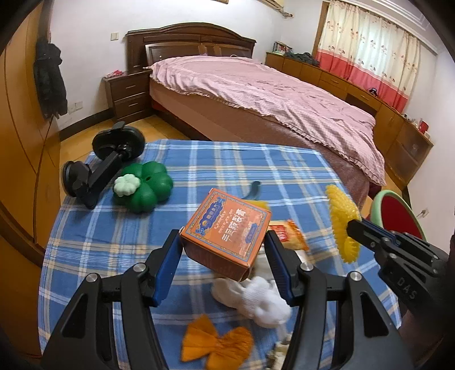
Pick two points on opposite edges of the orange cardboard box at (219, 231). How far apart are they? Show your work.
Physical size ~ 4.6 cm
Edges: (190, 219), (259, 249)
Size in pixels = sqrt((259 - 190)**2 + (249 - 219)**2) = 75 px
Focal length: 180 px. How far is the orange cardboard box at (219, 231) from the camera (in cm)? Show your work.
Distance from the camera = focal length * physical size / size in pixels = 180 * 4.6 / 75 = 11.0 cm
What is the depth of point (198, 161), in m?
0.317
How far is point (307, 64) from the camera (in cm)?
221.7
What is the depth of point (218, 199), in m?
0.119
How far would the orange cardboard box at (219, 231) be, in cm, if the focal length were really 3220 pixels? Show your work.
Distance from the camera = focal length * physical size / size in pixels = 3220 * 4.6 / 75 = 197.5 cm
